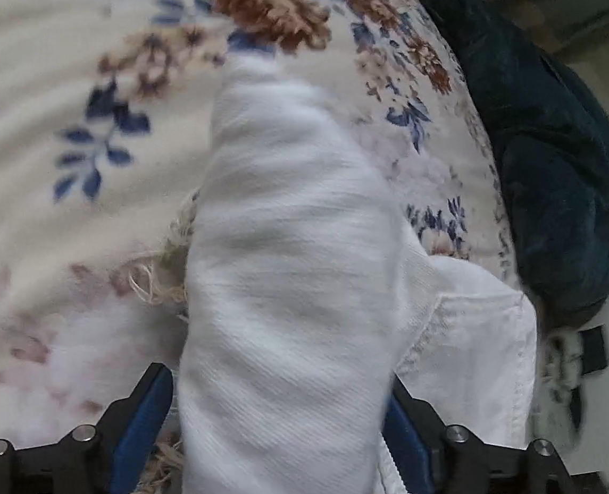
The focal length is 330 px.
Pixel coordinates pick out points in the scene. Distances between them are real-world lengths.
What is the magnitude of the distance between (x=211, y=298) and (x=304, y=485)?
6.5cm

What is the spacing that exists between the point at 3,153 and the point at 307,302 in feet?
0.639

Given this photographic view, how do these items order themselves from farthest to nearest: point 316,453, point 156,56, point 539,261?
point 539,261 → point 156,56 → point 316,453

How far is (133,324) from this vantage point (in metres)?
0.154

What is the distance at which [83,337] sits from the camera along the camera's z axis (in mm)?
136

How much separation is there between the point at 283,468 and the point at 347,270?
61mm

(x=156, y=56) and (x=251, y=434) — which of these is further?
(x=156, y=56)

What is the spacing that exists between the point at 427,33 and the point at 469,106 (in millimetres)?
184

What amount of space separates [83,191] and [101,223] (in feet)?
0.075

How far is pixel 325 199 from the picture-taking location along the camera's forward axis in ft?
0.318

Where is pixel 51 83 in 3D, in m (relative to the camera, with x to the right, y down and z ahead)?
(-0.160, -0.115, 0.147)

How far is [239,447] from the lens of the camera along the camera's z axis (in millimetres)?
80

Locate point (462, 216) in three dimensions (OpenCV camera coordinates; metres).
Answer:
(0.230, -0.047, 0.432)

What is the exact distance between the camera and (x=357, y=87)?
0.348m

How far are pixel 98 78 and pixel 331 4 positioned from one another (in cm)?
36.4

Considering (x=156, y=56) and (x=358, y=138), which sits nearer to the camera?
(x=156, y=56)

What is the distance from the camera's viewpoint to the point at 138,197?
170mm

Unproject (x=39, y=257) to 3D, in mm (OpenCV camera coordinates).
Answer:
(-139, 2, 131)

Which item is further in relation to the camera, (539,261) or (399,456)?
(539,261)

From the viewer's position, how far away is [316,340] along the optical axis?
90 mm

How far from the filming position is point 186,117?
20.3 centimetres

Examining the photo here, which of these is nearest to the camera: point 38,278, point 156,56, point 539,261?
point 38,278

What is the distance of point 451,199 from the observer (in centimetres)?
42.1
